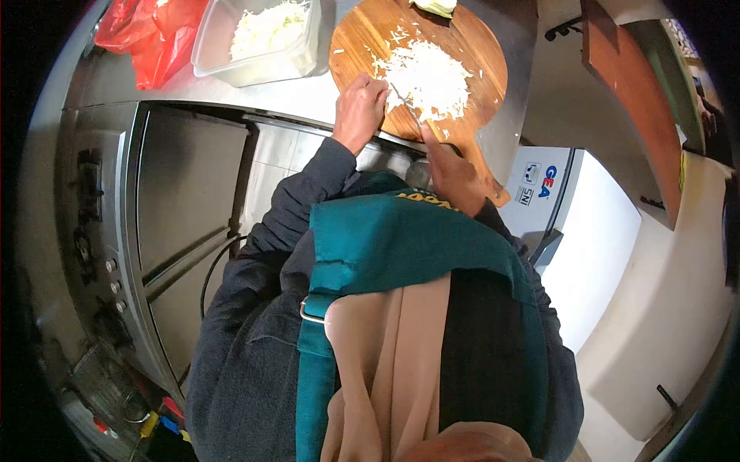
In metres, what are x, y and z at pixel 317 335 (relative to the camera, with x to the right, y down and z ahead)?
(-0.040, 0.068, 0.140)

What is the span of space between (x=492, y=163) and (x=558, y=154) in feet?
1.012

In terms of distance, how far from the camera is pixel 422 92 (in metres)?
0.329

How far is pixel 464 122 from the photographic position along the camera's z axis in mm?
350

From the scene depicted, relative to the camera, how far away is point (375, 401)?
0.365 ft

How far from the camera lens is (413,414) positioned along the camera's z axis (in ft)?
0.330

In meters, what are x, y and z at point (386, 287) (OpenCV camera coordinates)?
(0.006, 0.041, 0.170)

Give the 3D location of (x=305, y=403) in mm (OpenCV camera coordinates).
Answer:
(-44, 103, 110)

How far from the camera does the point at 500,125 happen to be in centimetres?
37.4

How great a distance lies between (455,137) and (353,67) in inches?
8.02

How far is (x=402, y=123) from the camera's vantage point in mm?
345

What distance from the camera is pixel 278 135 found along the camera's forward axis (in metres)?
1.120

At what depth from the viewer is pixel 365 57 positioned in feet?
1.008

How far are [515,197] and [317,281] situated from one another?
697 mm

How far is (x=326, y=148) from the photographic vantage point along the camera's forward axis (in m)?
0.303
